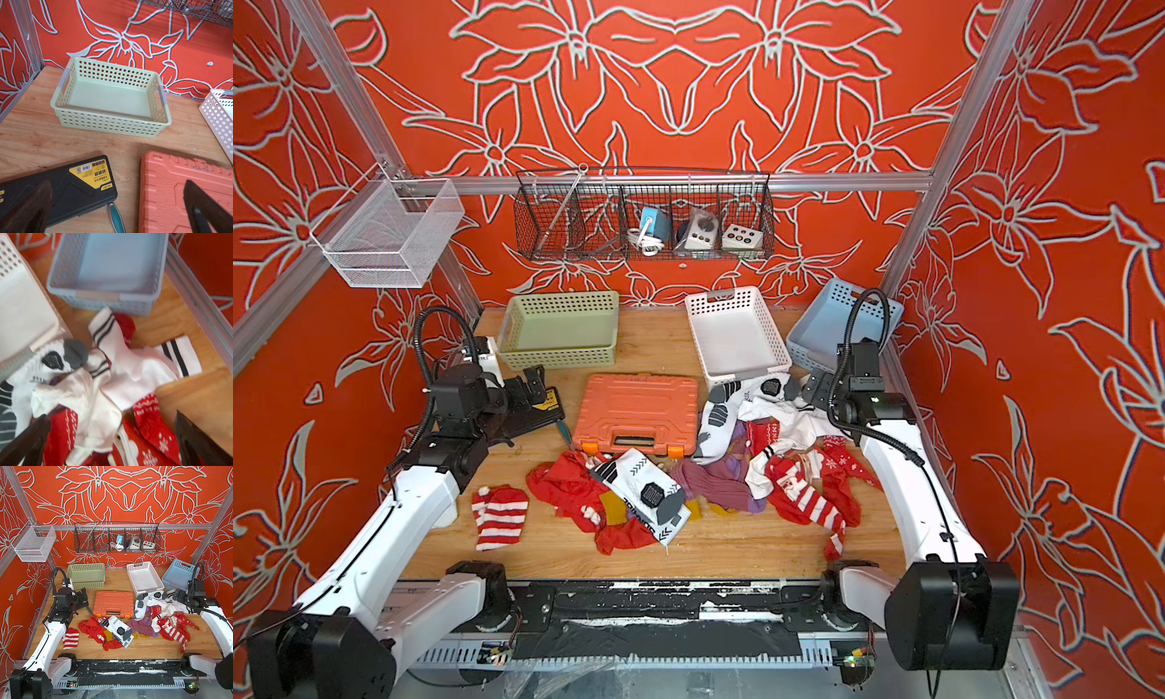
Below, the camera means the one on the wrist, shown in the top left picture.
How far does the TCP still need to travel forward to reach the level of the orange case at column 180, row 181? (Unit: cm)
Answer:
11.8
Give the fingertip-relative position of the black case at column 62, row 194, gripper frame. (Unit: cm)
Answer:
left: 10.2, then down: 15.2, then forward: 9.2
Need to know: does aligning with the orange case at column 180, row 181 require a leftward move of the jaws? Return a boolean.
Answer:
False
